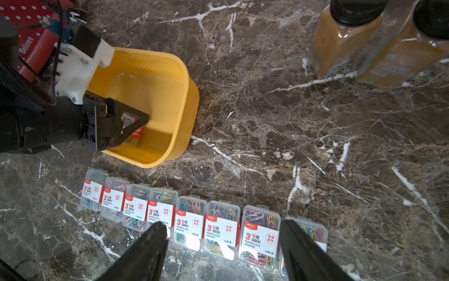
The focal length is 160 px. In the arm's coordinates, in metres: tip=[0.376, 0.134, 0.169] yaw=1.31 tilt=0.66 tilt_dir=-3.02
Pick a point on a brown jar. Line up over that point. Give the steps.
Brown jar: pixel (349, 20)
Going straight down, the gripper lands at: (252, 189)
Offset right in the picture: about 0.100 m
Offset up in the picture: about 0.156 m
Picture right, in the arm's axes = (cos(yaw), sin(yaw)) = (cos(1.31), sin(1.31)) = (0.258, 0.966)
Picture up, in the arm's axes = (-sin(yaw), cos(yaw)) = (-0.966, 0.258)
Move = offset right * picture right + offset up * picture up = 0.100 * (0.258, 0.966) + 0.156 * (-0.966, 0.258) = (-0.125, 0.137) m
Goal = tip + move = (0.376, 0.134) + (-0.125, 0.137) = (0.251, 0.271) m
Length of the move = sqrt((-0.125)^2 + 0.137^2) = 0.185 m
Lined up before moving (within 0.02 m)? 0.185 >= 0.02, so no
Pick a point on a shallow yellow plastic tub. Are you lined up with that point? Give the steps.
Shallow yellow plastic tub: pixel (145, 78)
Going straight down, the gripper lands at: (252, 189)
Offset right in the picture: about -0.212 m
Offset up in the picture: about 0.196 m
Picture right, in the arm's axes = (cos(yaw), sin(yaw)) = (cos(1.31), sin(1.31)) = (0.258, 0.966)
Picture up, in the arm's axes = (-sin(yaw), cos(yaw)) = (-0.966, 0.258)
Move = offset right * picture right + offset up * picture up = -0.212 * (0.258, 0.966) + 0.196 * (-0.966, 0.258) = (-0.244, -0.154) m
Goal = tip + move = (0.376, 0.134) + (-0.244, -0.154) = (0.132, -0.020) m
Length of the move = sqrt((-0.244)^2 + (-0.154)^2) = 0.289 m
Lined up (within 0.02 m)? 0.289 >= 0.02, so no
